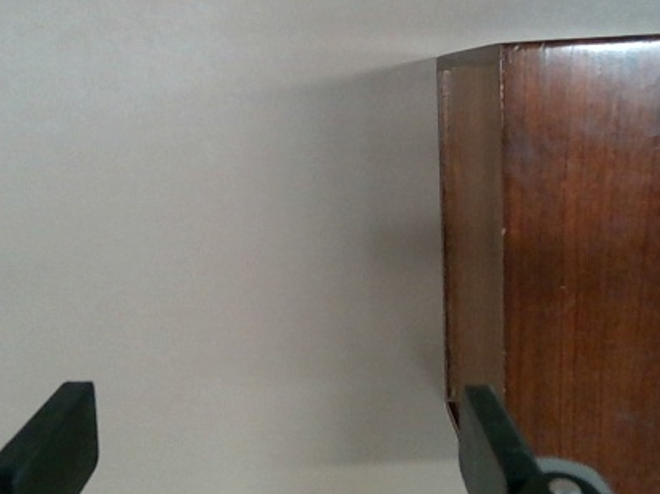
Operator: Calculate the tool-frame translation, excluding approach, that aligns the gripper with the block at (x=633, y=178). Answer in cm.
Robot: In the gripper's frame, pointing the fingers straight at the block at (x=633, y=178) calls for a shift of 20.5 cm to the right and 4.7 cm up.
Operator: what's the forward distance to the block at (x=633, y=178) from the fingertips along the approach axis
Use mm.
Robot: Looks like 219 mm.
